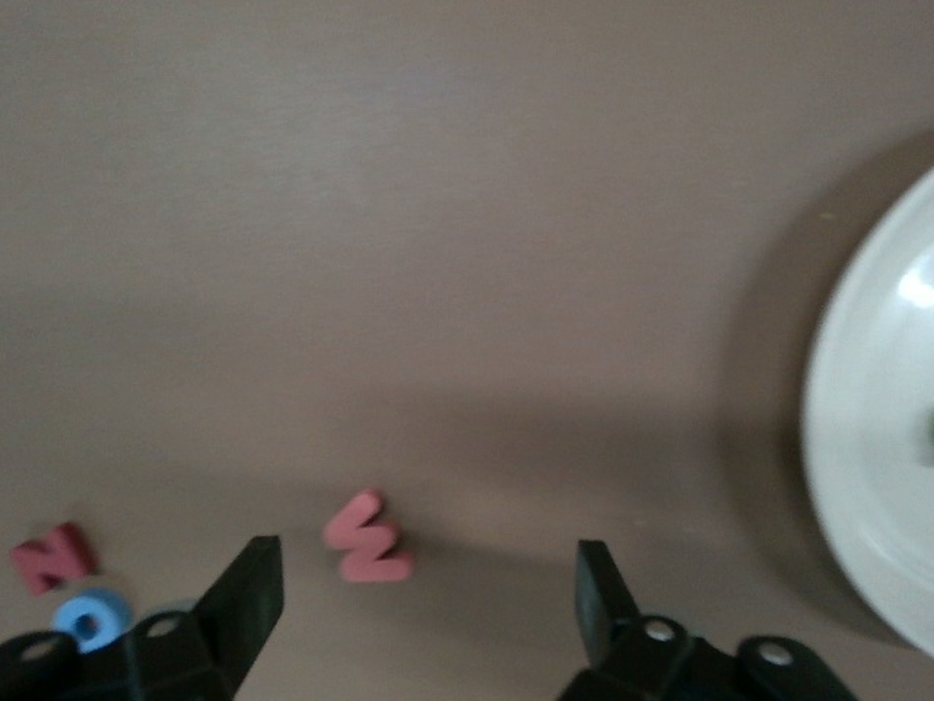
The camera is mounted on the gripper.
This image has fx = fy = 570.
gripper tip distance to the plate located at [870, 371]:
6 inches
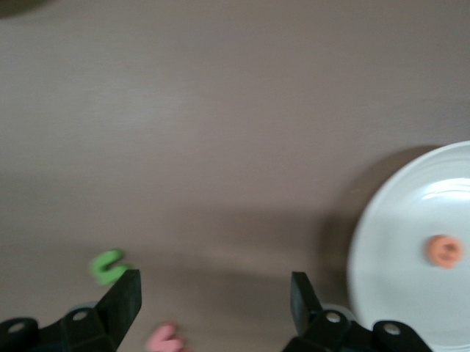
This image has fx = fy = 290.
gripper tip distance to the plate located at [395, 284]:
6 inches
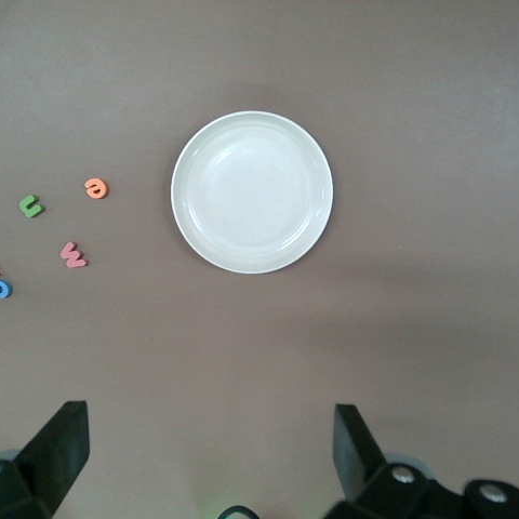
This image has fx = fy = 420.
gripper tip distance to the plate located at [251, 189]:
16 inches
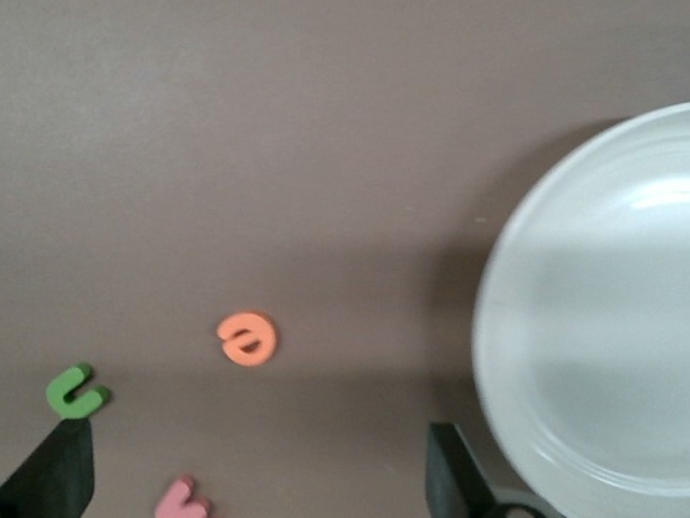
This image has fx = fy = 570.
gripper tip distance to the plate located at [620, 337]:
7 inches
